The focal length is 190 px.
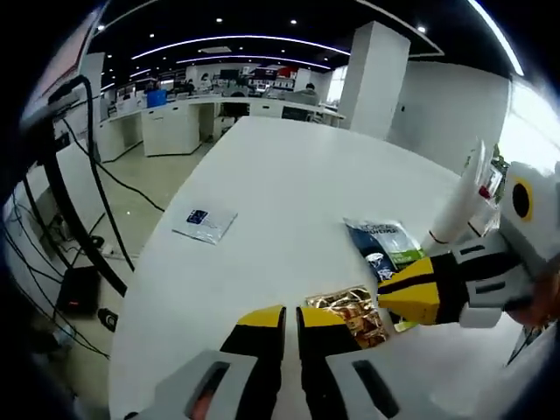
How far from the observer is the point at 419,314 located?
0.296 ft

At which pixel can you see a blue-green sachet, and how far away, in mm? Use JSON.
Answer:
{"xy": [385, 245], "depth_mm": 209}

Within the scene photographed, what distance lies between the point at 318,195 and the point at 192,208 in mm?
186

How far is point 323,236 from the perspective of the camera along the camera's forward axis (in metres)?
0.212

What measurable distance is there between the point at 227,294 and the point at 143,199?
176.3 centimetres

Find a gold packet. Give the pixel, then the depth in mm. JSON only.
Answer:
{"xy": [355, 316], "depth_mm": 137}

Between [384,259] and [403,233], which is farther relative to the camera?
[403,233]

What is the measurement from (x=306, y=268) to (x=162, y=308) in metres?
0.138

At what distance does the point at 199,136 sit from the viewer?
2296 millimetres

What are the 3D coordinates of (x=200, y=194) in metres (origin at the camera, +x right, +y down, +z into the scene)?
(-0.124, -0.038, 0.240)

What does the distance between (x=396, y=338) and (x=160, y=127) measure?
279.3 cm

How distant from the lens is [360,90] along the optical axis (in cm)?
189.7

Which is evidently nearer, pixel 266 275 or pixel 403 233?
pixel 266 275

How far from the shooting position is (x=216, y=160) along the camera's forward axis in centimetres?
33.5

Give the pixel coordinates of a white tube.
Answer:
(459, 206)

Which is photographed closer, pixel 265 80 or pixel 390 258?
pixel 390 258

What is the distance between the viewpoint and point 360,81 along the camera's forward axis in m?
1.829

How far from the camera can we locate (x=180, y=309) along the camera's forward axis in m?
0.119

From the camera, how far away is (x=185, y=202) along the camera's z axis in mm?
222

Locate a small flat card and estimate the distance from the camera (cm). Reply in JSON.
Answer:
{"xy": [206, 223], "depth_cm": 19.8}

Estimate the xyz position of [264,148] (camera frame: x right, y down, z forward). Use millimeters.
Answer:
(-58, -178, 424)

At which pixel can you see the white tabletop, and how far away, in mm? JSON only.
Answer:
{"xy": [289, 192], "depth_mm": 277}
